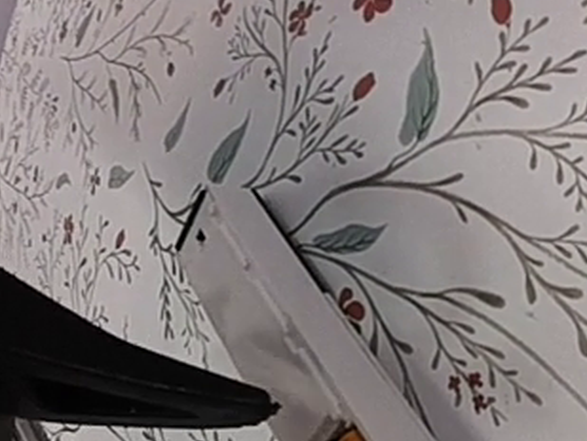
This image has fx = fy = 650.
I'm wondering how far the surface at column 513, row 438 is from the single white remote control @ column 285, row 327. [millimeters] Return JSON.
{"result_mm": 63}

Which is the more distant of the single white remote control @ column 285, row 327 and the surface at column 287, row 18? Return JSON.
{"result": "surface at column 287, row 18"}

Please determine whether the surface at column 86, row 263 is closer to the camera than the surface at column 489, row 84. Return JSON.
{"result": false}

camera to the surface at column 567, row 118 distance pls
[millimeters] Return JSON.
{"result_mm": 134}

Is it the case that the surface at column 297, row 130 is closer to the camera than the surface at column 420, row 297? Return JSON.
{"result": false}

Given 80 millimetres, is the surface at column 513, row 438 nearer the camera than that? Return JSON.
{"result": false}

